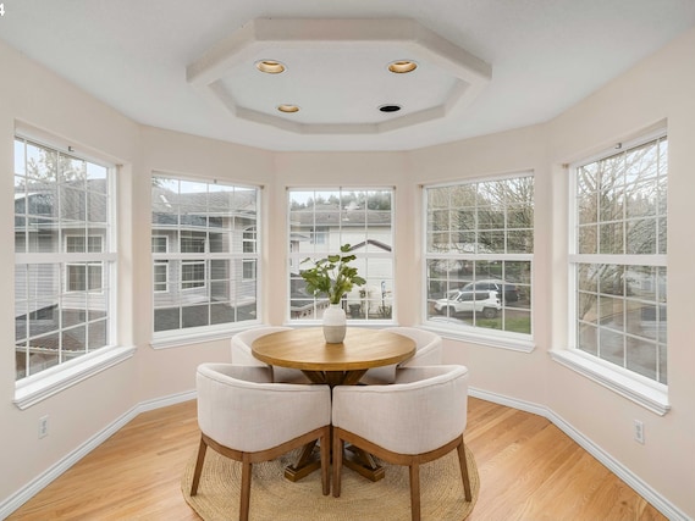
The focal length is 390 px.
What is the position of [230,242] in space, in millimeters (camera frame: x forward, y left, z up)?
(3793, 1155, 181)

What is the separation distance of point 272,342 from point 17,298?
4.89 ft

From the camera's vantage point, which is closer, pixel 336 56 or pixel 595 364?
pixel 336 56

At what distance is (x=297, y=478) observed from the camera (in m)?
2.26

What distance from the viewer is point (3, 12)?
5.59 ft

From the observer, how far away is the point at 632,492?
7.29ft

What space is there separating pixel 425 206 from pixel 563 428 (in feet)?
7.39

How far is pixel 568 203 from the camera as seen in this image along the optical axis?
3.08 m

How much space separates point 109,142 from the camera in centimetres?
280

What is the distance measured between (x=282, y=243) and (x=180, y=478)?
2280 mm

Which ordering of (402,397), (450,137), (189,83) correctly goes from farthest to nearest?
1. (450,137)
2. (189,83)
3. (402,397)

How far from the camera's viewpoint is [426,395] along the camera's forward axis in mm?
1859

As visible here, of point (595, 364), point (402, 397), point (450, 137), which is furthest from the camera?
point (450, 137)

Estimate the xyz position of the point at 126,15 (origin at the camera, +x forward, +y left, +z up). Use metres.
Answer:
(1.71, 0.99, 1.09)

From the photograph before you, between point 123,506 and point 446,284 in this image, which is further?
point 446,284

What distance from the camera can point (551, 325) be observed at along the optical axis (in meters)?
3.16

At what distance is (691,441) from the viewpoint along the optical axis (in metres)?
1.92

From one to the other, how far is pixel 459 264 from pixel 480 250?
0.77 ft

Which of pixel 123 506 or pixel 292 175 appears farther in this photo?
pixel 292 175

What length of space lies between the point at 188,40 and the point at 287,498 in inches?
96.2

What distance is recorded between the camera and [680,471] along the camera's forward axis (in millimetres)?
1979

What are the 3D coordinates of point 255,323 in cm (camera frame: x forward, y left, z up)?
(397, 94, -65)

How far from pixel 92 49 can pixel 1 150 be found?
704mm
